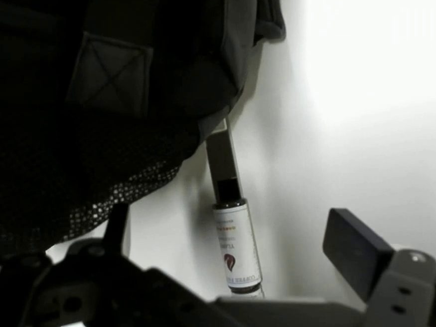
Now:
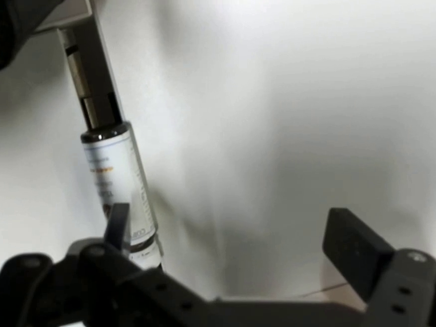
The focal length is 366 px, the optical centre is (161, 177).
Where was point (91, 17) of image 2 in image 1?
[226, 131]
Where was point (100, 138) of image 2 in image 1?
[227, 206]
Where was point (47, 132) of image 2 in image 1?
[187, 202]
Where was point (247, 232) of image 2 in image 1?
[334, 287]
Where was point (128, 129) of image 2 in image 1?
[246, 203]
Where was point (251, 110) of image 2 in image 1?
[335, 194]
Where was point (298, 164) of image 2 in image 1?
hidden
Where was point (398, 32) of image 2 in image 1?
out of view
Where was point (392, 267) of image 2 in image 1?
on the gripper
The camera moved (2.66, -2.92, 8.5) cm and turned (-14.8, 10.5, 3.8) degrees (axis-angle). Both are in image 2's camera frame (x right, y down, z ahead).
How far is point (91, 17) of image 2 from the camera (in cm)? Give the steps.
Same point in image 1: (226, 131)
Lens distortion: small
Without the rotation = (226, 131) rotated by (14.8, -10.5, -3.8) degrees = (153, 28)
Shift in x = 153 - 91 = 62 px
Pixels from centre = 153 - 161 = -8 px
Depth = (focal length × move right - pixels from centre × move ahead) / shift = (366 × 2.66 - (-8) × 8.5) / 62 = (973.56 - (-68)) / 62 = 1041.56 / 62 = 16.8 cm
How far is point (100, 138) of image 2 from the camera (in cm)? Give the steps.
Same point in image 1: (227, 206)
Lens distortion: small
Without the rotation = (227, 206) rotated by (14.8, -10.5, -3.8) degrees = (158, 109)
Shift in x = 158 - 100 = 58 px
Pixels from centre = 158 - 161 = -3 px
Depth = (focal length × move right - pixels from centre × move ahead) / shift = (366 × 2.66 - (-3) × 8.5) / 58 = (973.56 - (-25.5)) / 58 = 999.06 / 58 = 17.2 cm
